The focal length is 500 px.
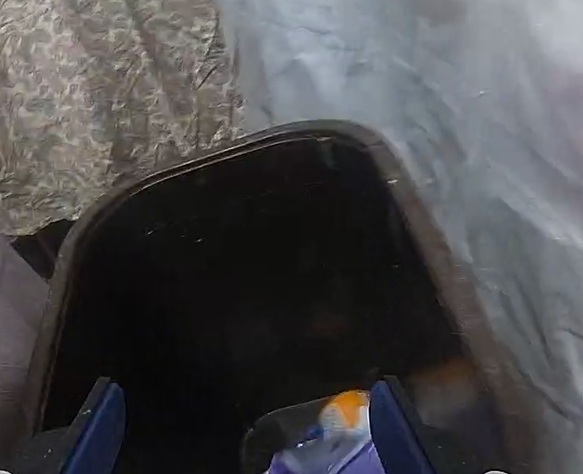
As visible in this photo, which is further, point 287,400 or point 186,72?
point 186,72

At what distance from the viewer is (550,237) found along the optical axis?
189mm

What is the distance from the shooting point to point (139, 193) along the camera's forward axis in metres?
0.325

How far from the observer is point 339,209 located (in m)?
0.324

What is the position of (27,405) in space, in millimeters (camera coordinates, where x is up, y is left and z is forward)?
(-89, 138, 222)

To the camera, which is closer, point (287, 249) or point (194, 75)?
point (287, 249)

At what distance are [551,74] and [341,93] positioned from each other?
23.2 cm

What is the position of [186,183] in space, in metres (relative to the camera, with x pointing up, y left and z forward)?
(0.036, 0.070, 0.326)

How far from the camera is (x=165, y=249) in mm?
350

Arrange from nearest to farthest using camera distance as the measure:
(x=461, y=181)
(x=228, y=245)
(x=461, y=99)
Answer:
(x=461, y=99), (x=461, y=181), (x=228, y=245)

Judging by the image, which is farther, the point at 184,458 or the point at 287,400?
the point at 287,400

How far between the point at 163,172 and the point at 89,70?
1.523 feet

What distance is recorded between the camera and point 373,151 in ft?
0.904

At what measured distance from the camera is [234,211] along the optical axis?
0.342 metres

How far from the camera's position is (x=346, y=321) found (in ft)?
1.313

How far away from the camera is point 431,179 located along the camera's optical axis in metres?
0.303

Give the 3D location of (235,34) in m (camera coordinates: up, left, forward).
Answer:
(0.233, 0.061, 0.530)

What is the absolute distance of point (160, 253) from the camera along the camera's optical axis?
0.350m

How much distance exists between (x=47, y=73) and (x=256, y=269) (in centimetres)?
52.1

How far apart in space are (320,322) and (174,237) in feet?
0.467

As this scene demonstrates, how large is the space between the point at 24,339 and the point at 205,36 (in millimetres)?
607

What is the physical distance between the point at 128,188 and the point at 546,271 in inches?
10.33

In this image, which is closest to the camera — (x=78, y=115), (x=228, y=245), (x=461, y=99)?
(x=461, y=99)
